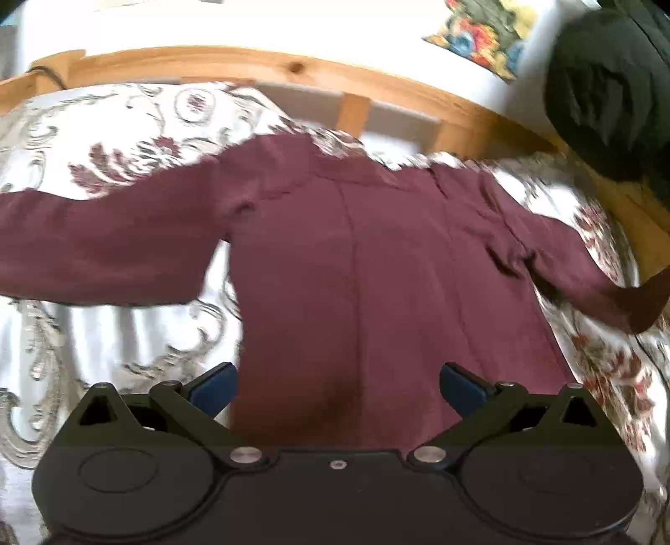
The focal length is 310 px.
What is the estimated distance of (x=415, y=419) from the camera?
21.6cm

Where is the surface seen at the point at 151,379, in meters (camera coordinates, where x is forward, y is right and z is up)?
(0.190, -0.136, -0.066)

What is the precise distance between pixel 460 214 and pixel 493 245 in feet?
0.201

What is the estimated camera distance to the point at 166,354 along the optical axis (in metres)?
0.207

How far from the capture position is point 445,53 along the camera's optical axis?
45.0 centimetres

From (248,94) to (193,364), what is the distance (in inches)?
15.76

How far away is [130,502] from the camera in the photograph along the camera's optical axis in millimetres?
37

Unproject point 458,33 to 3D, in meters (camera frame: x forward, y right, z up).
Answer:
(0.422, 0.235, 0.498)

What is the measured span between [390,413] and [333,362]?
59mm

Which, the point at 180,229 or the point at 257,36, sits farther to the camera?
the point at 257,36

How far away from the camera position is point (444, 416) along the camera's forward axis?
0.222 meters

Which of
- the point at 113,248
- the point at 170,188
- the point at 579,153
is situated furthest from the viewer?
the point at 579,153

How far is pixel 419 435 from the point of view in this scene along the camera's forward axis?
0.207m

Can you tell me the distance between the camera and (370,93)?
442 millimetres

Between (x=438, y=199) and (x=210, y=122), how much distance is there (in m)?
0.332

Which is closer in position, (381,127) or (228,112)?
(228,112)

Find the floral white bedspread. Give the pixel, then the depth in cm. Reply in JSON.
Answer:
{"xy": [105, 138], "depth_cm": 23.2}

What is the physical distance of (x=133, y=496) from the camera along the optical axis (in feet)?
0.128
